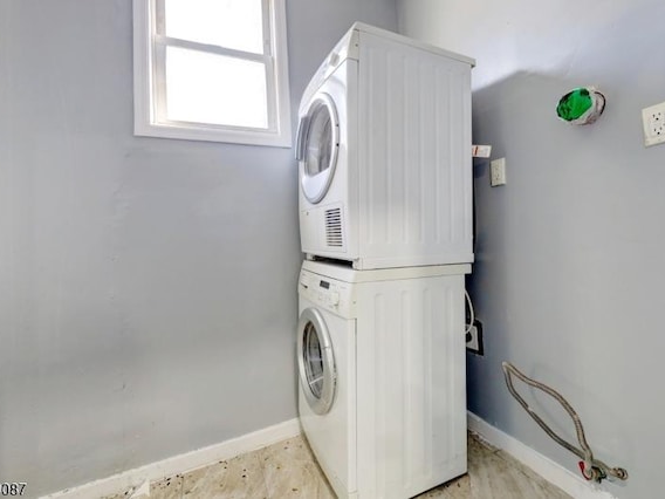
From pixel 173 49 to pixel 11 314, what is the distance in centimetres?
138

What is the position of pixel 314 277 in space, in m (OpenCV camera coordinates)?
(-0.08, 0.13, 1.41)

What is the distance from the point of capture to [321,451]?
1.33m

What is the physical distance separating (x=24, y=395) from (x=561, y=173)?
2287 millimetres

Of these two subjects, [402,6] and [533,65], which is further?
[402,6]

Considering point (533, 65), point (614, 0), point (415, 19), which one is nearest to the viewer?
point (614, 0)

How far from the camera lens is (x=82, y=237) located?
1337mm

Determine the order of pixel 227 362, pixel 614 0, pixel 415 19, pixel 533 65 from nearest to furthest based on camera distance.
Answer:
pixel 614 0 → pixel 533 65 → pixel 227 362 → pixel 415 19

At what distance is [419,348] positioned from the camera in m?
1.21

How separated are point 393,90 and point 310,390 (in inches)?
52.7

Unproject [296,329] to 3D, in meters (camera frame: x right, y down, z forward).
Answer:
(-0.19, 0.43, 1.68)

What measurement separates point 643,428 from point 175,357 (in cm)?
182

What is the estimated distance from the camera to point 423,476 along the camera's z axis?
1.23 m

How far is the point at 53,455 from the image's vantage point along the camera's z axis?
128cm

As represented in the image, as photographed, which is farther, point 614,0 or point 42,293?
point 42,293

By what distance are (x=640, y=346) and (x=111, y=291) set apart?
202cm

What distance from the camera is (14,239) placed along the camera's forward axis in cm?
125

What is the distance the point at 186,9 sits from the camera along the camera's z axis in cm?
161

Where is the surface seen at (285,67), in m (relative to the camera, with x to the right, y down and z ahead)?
(-0.26, -1.00, 1.72)

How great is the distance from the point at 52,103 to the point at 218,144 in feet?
2.12

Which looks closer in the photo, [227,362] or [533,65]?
[533,65]

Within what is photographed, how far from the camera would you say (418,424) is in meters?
1.21

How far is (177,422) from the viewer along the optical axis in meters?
1.47
